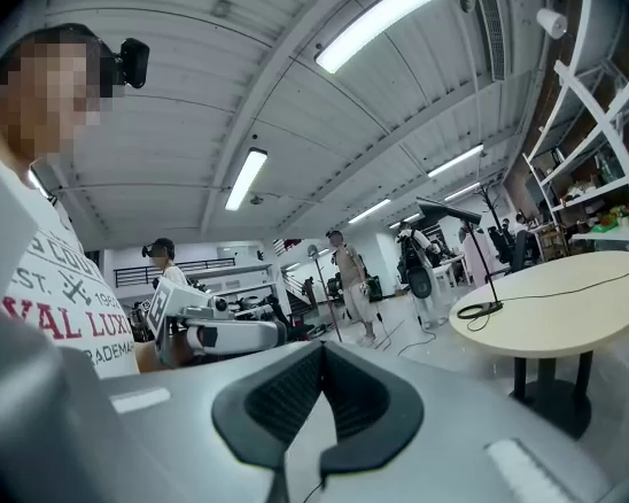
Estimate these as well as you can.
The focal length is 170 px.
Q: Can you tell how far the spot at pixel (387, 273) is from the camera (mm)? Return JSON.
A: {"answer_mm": 5098}
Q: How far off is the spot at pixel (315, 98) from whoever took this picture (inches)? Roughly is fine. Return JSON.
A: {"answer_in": 60}
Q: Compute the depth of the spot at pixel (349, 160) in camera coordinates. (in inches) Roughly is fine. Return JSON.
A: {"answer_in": 107}
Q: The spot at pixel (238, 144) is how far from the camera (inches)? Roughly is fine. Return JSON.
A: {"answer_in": 74}
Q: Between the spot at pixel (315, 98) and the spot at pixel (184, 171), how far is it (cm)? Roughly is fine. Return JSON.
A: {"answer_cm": 187}
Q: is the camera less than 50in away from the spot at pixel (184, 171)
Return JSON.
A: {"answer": false}
